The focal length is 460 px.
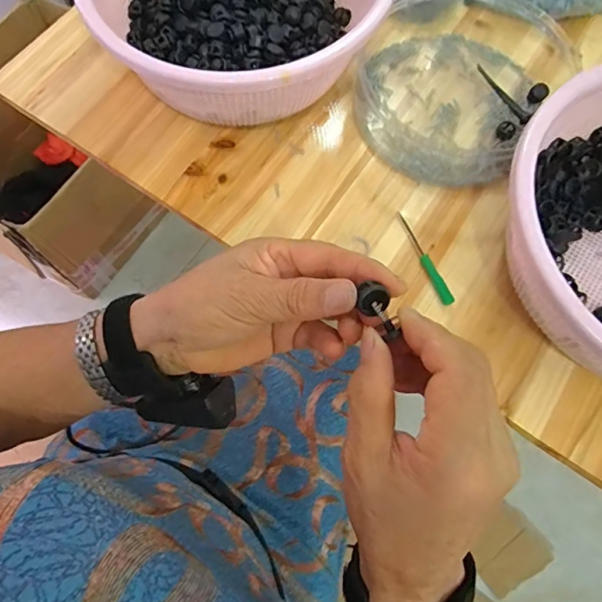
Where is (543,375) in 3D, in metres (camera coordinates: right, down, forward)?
(0.201, 0.061, 0.394)

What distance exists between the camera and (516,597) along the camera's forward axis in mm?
1045

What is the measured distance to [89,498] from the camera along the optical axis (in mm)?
237

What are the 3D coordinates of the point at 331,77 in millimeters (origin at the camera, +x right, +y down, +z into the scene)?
(28, -213, 441)

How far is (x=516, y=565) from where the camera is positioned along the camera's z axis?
3.473 ft

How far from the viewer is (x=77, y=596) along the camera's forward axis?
194mm

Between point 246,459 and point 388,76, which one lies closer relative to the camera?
point 388,76

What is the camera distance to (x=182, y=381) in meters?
0.295

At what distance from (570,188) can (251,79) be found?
29.6 cm

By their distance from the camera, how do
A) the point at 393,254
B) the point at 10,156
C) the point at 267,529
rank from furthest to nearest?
the point at 10,156 → the point at 267,529 → the point at 393,254

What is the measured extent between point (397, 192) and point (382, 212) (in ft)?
0.086

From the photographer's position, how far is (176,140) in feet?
1.503

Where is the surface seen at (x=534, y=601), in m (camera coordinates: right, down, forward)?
(0.514, 0.665, 1.045)

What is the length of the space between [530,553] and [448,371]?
1.122 meters

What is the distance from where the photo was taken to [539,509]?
44.37 inches

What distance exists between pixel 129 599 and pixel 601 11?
698 millimetres

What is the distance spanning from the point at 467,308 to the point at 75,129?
0.421 metres

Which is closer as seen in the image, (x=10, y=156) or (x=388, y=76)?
(x=388, y=76)

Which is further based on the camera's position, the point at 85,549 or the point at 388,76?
the point at 388,76

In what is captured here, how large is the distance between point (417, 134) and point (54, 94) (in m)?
0.380

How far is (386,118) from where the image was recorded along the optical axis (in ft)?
1.543

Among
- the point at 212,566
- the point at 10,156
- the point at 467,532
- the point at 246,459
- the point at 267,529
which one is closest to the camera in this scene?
the point at 467,532

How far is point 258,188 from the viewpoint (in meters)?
0.442
